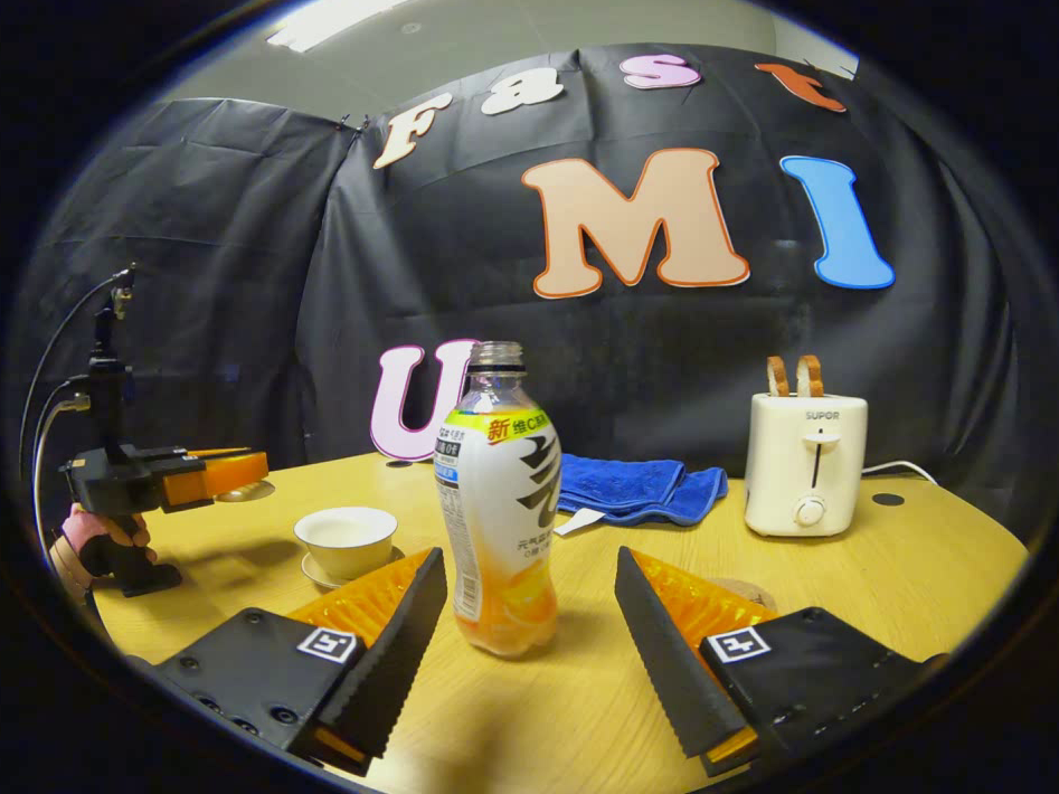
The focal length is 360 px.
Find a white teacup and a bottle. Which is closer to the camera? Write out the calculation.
White teacup: at (346, 535), depth ≈ 27.4 cm
Bottle: at (495, 454), depth ≈ 16.3 cm
Compare the depths: 16.3 < 27.4
Closer: bottle
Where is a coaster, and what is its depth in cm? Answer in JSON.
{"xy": [317, 574], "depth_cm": 23.3}
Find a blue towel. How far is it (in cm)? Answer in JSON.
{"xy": [610, 482], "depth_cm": 56.7}
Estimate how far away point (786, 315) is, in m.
0.531
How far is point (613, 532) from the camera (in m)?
0.425
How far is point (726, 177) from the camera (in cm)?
51.2
